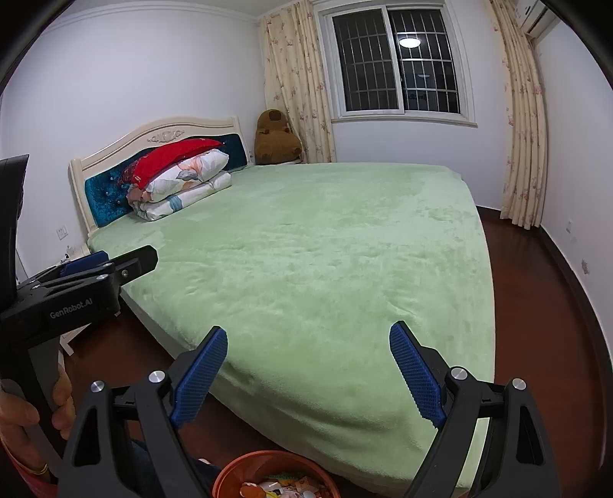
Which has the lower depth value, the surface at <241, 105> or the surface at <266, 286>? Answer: The surface at <266, 286>
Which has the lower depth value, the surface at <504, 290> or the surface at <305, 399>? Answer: The surface at <305, 399>
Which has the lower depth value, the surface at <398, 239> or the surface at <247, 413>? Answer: The surface at <247, 413>
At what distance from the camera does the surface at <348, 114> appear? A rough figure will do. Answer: 220 centimeters
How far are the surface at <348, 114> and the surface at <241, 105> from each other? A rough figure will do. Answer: 119 centimeters
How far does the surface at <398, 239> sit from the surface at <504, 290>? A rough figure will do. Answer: 103 centimeters
